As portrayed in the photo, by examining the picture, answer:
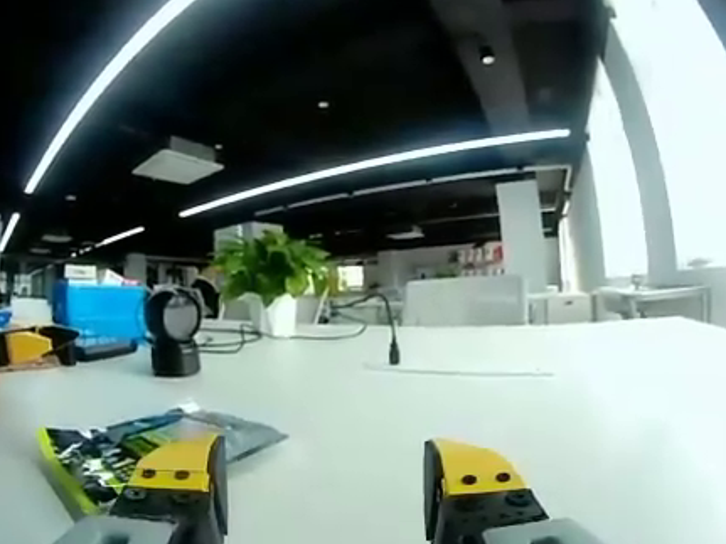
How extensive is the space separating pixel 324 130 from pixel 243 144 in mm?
996

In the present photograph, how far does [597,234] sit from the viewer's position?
362.5 centimetres

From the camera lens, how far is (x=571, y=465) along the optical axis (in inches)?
7.42

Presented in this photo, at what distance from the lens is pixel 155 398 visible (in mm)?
358

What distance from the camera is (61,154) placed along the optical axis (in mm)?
3135

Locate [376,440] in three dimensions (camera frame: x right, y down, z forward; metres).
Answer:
(0.013, 0.141, 0.276)

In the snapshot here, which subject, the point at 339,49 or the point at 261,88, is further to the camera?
the point at 261,88

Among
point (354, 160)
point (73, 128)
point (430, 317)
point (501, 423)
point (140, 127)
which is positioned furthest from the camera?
point (354, 160)

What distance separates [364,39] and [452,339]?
2.523 meters

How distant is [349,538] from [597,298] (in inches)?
105.50

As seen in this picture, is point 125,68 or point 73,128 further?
point 73,128

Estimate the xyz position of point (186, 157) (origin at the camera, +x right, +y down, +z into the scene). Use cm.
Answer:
(-206.0, -135.6, 368.1)

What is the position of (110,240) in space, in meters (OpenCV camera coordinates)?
(-4.504, -0.578, 5.227)

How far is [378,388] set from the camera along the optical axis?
44.2 cm

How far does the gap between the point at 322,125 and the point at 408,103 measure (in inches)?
38.20

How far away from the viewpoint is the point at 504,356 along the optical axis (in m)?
0.576

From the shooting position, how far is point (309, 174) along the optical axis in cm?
454.2

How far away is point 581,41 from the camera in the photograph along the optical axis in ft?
6.775

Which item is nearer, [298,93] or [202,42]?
[202,42]

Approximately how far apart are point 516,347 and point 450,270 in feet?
16.089

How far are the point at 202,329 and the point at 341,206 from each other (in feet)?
14.483

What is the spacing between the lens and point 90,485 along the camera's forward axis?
129 mm

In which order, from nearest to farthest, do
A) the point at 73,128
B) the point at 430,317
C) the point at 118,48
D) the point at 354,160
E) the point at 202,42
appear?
the point at 430,317 → the point at 118,48 → the point at 202,42 → the point at 73,128 → the point at 354,160
